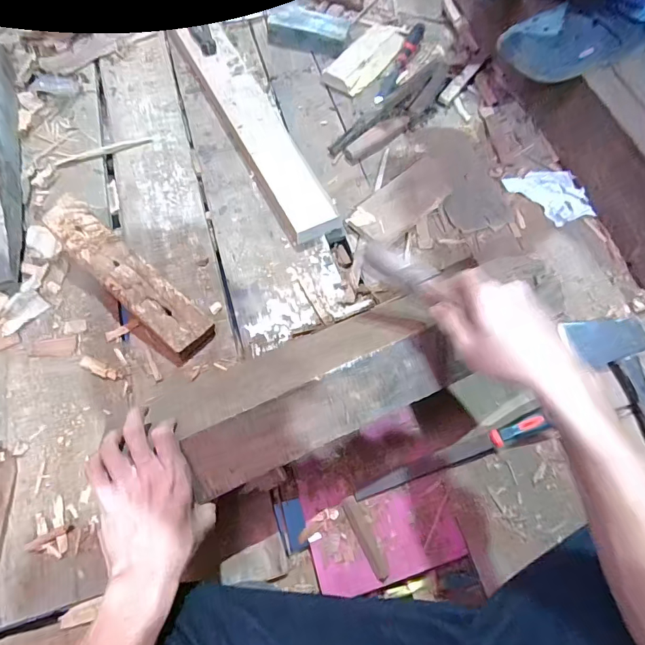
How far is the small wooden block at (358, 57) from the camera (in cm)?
86.8
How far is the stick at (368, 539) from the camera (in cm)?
51.7
